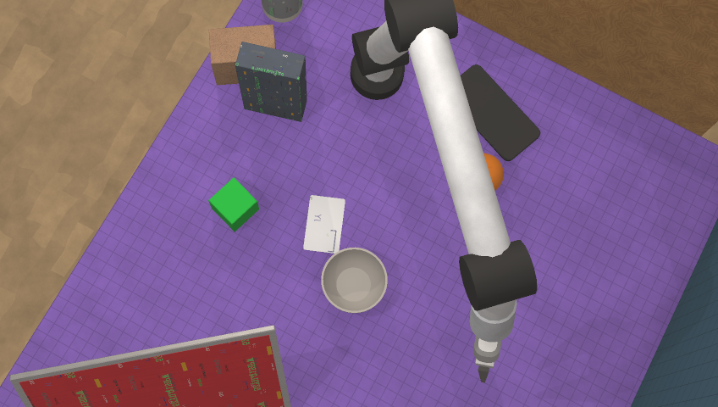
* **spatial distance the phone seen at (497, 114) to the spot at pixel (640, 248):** 0.30 m
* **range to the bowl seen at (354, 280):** 1.57 m
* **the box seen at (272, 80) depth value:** 1.48 m
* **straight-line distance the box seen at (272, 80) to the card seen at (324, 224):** 0.24 m
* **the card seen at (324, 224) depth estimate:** 1.59 m
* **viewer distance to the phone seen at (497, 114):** 1.64 m
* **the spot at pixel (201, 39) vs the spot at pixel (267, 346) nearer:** The spot at pixel (267, 346)
